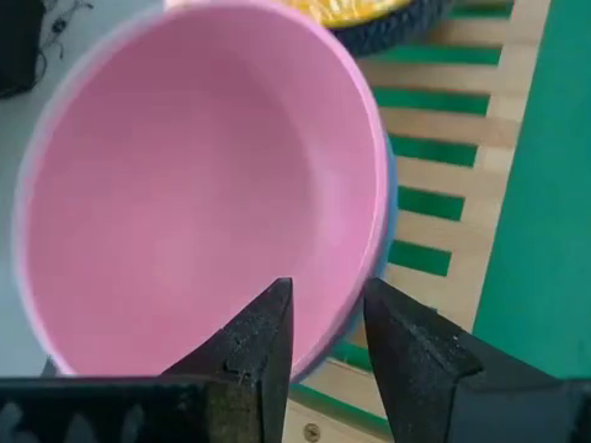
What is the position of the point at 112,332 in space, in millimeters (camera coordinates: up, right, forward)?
(-48, -79, 170)

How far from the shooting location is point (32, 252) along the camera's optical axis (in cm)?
16.5

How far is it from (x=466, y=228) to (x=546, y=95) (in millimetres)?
237

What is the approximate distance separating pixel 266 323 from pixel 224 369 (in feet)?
0.058

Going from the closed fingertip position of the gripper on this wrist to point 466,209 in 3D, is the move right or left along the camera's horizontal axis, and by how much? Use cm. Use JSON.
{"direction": "right", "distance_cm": 7.3}

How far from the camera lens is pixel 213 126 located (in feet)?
0.627

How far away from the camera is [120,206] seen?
0.628 feet

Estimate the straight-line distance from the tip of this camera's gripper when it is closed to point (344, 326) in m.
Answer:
0.018

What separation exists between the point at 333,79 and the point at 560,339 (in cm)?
28.8

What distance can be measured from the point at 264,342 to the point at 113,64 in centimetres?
14.8

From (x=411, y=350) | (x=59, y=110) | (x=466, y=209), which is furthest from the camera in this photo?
(x=466, y=209)

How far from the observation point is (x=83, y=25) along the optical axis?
181.7 cm

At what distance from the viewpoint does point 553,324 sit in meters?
0.308

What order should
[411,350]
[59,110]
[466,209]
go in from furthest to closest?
[466,209]
[59,110]
[411,350]

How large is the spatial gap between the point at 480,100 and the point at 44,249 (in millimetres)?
220

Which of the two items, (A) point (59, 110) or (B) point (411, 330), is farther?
(A) point (59, 110)

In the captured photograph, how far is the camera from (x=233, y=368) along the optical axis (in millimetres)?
60

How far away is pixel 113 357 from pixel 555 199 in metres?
0.340

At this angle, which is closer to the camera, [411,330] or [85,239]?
[411,330]

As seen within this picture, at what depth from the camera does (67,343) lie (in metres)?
0.154

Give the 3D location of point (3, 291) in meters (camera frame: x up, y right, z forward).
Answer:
(-0.293, -1.231, 1.650)

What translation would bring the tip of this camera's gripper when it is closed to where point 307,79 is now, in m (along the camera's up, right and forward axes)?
(0.075, -0.005, 0.043)

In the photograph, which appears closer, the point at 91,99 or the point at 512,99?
the point at 91,99

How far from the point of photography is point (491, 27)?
20.7 cm

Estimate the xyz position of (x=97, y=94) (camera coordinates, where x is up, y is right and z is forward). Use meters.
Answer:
(0.055, -0.085, 0.171)

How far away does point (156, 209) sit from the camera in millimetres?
198

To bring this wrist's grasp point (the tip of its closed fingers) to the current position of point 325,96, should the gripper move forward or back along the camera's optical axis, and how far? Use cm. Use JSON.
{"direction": "forward", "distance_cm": 4.1}
